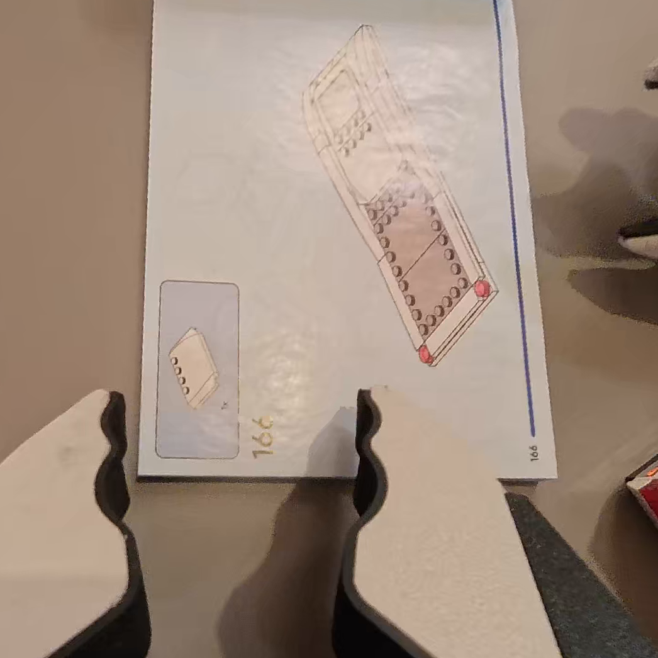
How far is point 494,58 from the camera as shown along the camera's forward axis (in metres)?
0.214

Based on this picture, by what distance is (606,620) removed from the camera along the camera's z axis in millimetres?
69

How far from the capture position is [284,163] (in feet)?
0.586

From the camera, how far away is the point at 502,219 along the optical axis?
0.192 meters

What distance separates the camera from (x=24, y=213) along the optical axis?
153 millimetres

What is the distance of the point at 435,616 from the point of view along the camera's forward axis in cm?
6.6

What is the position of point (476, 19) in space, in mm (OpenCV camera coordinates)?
(47, -104, 218)

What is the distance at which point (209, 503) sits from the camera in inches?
5.41

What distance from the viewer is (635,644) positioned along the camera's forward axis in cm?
6.6

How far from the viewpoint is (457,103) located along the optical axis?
204 millimetres
